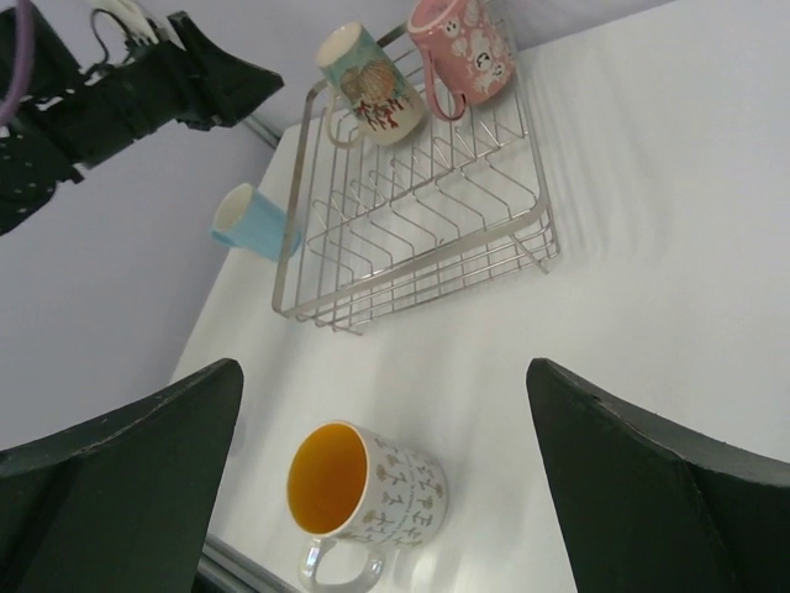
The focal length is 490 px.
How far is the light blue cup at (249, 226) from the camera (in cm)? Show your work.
Real size: about 8.5 cm
Opposite edges: (243, 248), (261, 192)
Size in pixels = sqrt((261 - 243)^2 + (248 - 192)^2) = 59 px
Depth = focal length * real size / size in pixels = 490 * 8.5 / 59 = 70.6 cm
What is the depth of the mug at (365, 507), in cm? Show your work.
Real size: about 13.3 cm
Opposite edges: (289, 507), (446, 507)
Size in pixels = 446 - 289 = 157 px
Depth = focal length * real size / size in pixels = 490 * 13.3 / 157 = 41.5 cm
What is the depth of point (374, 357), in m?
0.560
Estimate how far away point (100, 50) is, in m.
0.777
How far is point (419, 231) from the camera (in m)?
0.605
